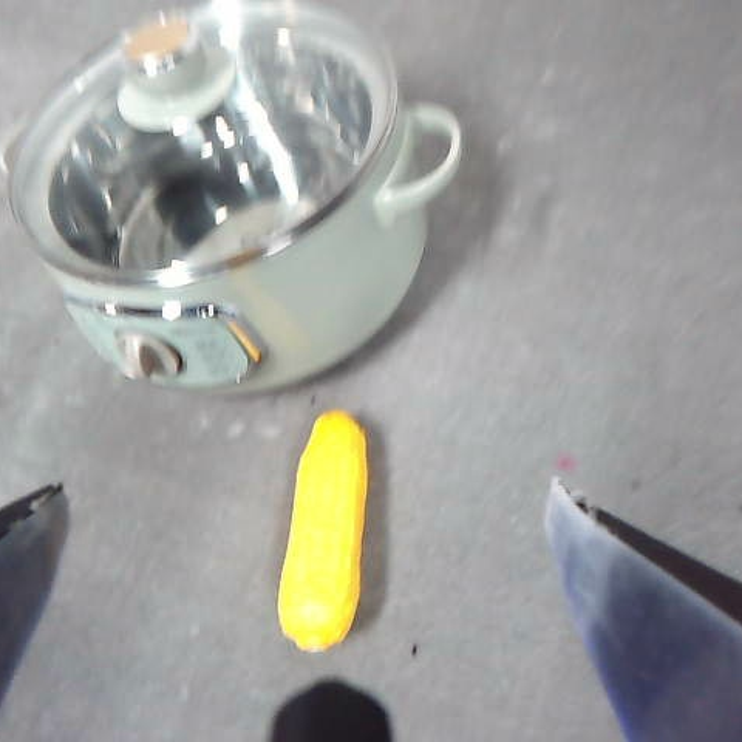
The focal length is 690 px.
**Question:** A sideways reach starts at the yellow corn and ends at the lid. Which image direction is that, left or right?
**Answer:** left

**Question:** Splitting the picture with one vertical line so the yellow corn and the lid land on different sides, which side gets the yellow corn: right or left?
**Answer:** right

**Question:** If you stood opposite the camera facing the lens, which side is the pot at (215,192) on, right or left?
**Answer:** right

